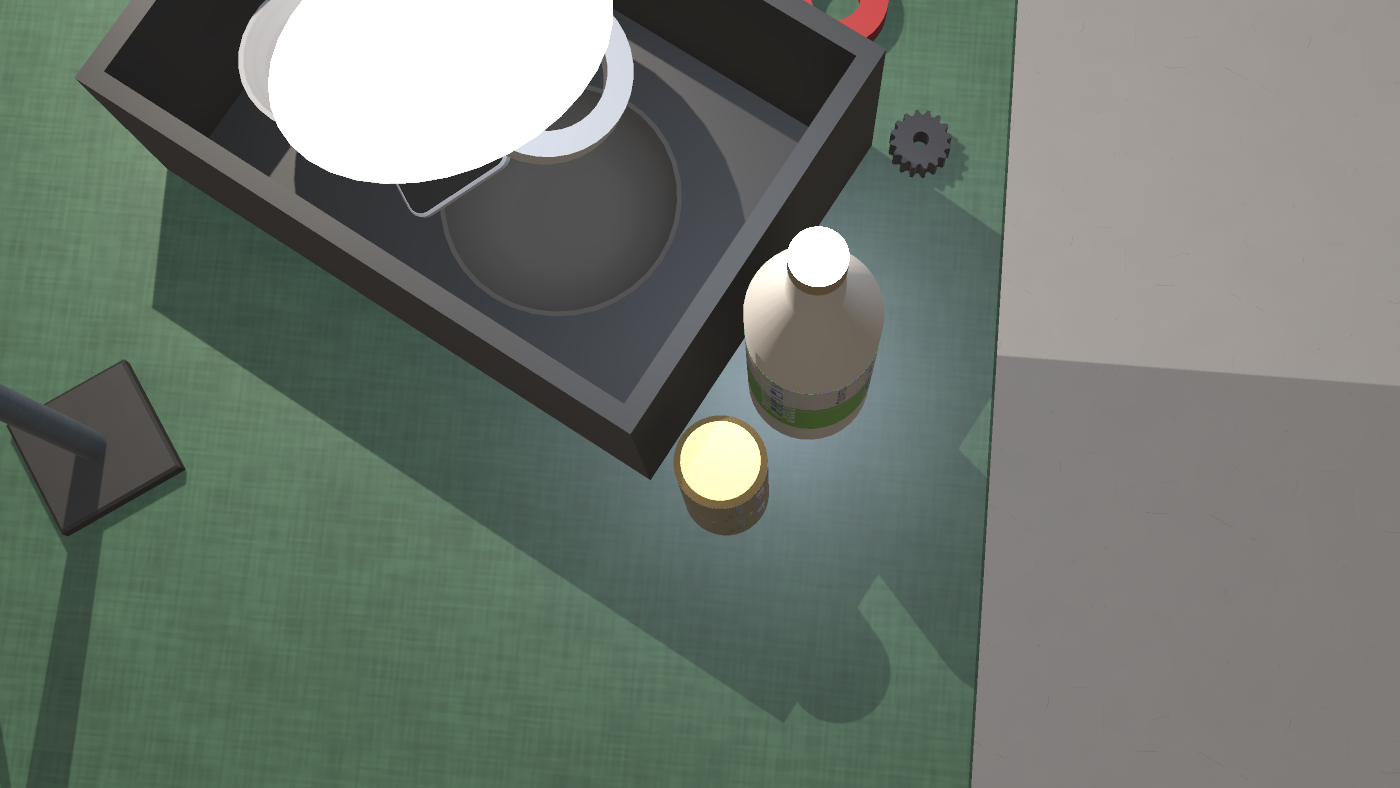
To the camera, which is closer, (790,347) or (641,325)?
(790,347)

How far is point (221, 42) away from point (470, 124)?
0.684 feet

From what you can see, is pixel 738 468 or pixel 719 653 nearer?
pixel 738 468

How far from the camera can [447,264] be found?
1241 millimetres

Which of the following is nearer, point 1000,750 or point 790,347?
point 790,347

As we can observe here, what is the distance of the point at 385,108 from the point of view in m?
1.12

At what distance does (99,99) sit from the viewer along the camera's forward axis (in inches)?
44.19

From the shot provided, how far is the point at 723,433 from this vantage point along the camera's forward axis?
3.542 feet

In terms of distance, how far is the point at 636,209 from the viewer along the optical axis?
1.24 meters

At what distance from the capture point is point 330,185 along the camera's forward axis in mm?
1254

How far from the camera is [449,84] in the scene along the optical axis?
1.12 metres

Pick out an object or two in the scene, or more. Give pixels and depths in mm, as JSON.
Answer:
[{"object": "bowl", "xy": [572, 220], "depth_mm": 1239}, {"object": "bottle", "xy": [812, 335], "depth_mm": 996}]

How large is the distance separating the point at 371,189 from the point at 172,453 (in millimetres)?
211

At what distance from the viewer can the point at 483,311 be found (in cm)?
123.4

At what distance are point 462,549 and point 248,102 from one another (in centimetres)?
33.0

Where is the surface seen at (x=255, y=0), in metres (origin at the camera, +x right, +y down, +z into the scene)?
(-0.279, -0.247, 1.213)

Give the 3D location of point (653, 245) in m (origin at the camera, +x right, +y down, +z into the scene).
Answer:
(-0.029, -0.093, 1.215)

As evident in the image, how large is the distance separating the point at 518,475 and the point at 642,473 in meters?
0.08
